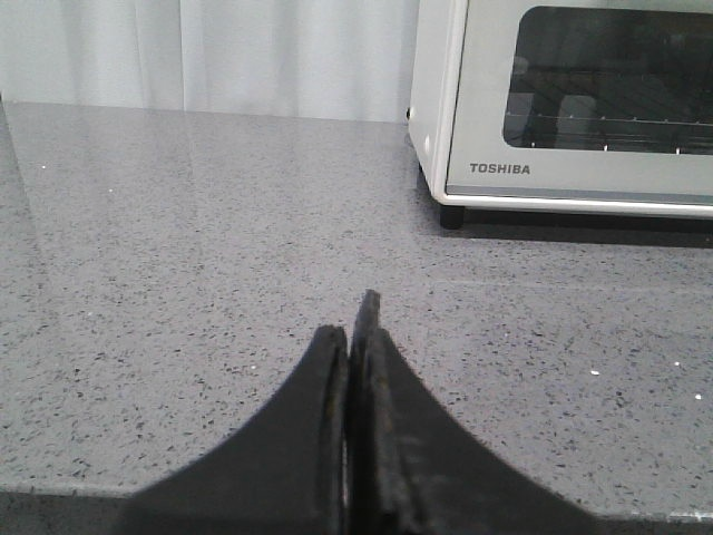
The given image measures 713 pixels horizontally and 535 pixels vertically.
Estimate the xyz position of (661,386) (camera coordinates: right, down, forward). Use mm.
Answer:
(137, 64, 248)

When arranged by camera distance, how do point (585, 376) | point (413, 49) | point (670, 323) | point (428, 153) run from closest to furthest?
point (585, 376) < point (670, 323) < point (428, 153) < point (413, 49)

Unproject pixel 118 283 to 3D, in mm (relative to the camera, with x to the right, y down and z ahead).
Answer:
(-136, 23, 314)

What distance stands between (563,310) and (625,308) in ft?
0.122

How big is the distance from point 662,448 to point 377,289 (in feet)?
0.525

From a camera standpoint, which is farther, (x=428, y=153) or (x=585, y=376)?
(x=428, y=153)

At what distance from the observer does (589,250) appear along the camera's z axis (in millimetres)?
382

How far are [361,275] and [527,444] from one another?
5.87 inches

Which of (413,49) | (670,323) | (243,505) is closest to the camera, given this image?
(243,505)

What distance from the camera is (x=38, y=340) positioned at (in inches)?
10.31

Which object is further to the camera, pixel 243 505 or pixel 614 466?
pixel 614 466

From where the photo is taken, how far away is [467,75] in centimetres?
35.3

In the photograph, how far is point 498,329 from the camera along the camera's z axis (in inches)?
11.23

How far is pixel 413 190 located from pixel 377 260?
0.151m

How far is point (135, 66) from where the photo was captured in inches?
28.84

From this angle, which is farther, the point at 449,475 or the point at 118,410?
the point at 118,410

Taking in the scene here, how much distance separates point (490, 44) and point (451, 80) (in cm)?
3.2

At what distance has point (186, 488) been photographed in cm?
5.9

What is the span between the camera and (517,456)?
20.7 centimetres

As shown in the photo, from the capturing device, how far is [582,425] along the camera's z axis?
223mm

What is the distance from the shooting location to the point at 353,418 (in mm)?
106

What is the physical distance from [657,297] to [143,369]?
0.935 feet

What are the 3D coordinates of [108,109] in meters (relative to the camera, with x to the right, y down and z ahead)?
(-0.335, -0.179, 0.742)
